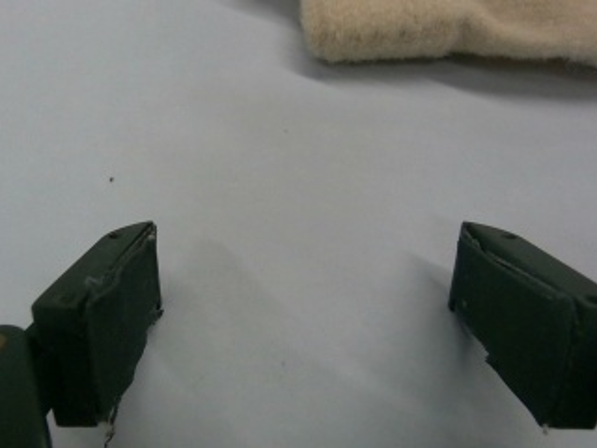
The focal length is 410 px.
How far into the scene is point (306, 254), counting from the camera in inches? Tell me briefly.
About 4.5 inches from the camera.
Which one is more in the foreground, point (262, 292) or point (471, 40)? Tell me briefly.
It looks like point (262, 292) is nearer.
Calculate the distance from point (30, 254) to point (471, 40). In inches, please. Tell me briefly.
Looks like 5.9 inches.
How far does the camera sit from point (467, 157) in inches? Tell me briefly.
Estimated at 5.2 inches.
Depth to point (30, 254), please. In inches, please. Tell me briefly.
4.3 inches from the camera.
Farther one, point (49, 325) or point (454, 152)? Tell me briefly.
Point (454, 152) is the farther one.
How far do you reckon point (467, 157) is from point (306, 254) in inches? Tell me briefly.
Roughly 2.5 inches.
